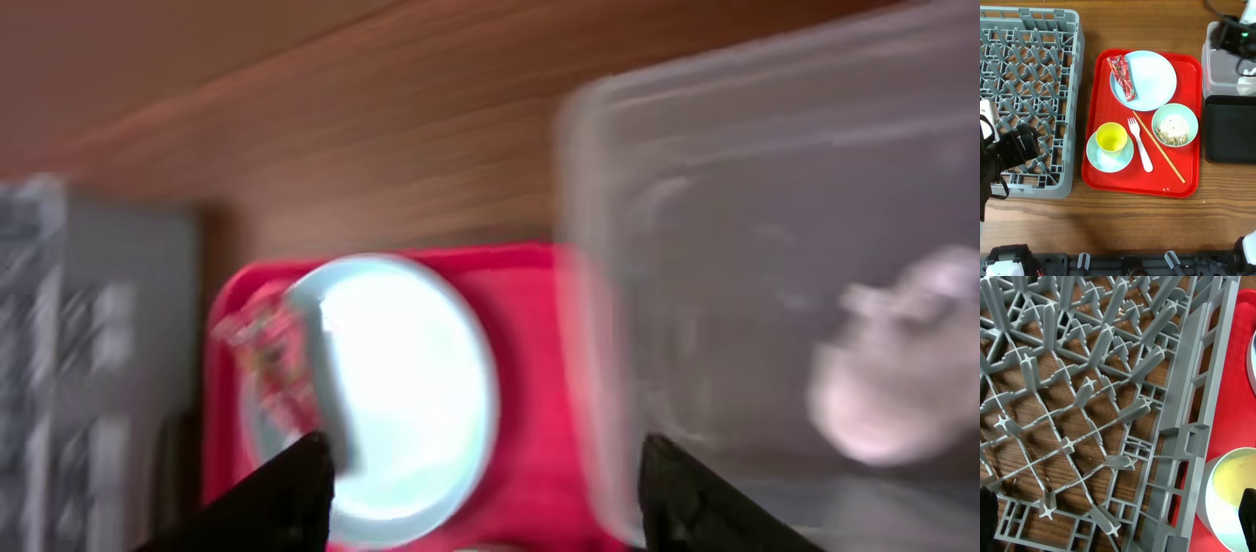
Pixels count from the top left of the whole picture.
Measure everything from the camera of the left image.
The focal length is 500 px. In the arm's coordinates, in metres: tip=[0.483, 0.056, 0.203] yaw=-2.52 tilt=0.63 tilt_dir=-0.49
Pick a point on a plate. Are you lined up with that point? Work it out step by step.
Plate: at (399, 401)
Spot straight below the gripper: (597, 379)
Error right in the picture ≈ -0.128 m
Error up in the picture ≈ -0.017 m
Picture right, in the arm's axes = (cos(yaw), sin(yaw)) = (cos(-2.52), sin(-2.52)) = (-0.813, -0.582)
Picture up, in the arm's axes = (-sin(yaw), cos(yaw)) = (0.582, -0.813)
Move = error right · picture right + error up · picture up = -0.128 · (-0.813, -0.582) + (-0.017) · (0.582, -0.813) = (0.094, 0.088) m
Target = tip + move = (0.483, 0.056) + (0.094, 0.088) = (0.577, 0.144) m
Distance to move = √(0.094² + 0.088²) = 0.129 m
Lined up (within 0.02 m)? 0.129 ≥ 0.02, so no
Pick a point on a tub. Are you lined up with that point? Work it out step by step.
Tub: at (735, 231)
Spot straight below the gripper: (597, 379)
Error right in the picture ≈ 0.077 m
Error up in the picture ≈ 0.082 m
Picture right, in the arm's axes = (cos(yaw), sin(yaw)) = (cos(-2.52), sin(-2.52)) = (-0.813, -0.582)
Picture up, in the arm's axes = (-sin(yaw), cos(yaw)) = (0.582, -0.813)
Move = error right · picture right + error up · picture up = 0.077 · (-0.813, -0.582) + 0.082 · (0.582, -0.813) = (-0.015, -0.111) m
Target = tip + move = (0.483, 0.056) + (-0.015, -0.111) = (0.468, -0.055) m
Distance to move = √((-0.015)² + (-0.111)²) = 0.112 m
Lined up (within 0.02 m)? 0.112 ≥ 0.02, so no
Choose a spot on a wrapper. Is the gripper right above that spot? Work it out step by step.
Wrapper: at (268, 361)
Spot straight below the gripper: (597, 379)
Error right in the picture ≈ -0.221 m
Error up in the picture ≈ 0.008 m
Picture right, in the arm's axes = (cos(yaw), sin(yaw)) = (cos(-2.52), sin(-2.52)) = (-0.813, -0.582)
Picture up, in the arm's axes = (-sin(yaw), cos(yaw)) = (0.582, -0.813)
Move = error right · picture right + error up · picture up = -0.221 · (-0.813, -0.582) + 0.008 · (0.582, -0.813) = (0.184, 0.122) m
Target = tip + move = (0.483, 0.056) + (0.184, 0.122) = (0.667, 0.178) m
Distance to move = √(0.184² + 0.122²) = 0.221 m
Lined up (within 0.02 m)? 0.221 ≥ 0.02, so no
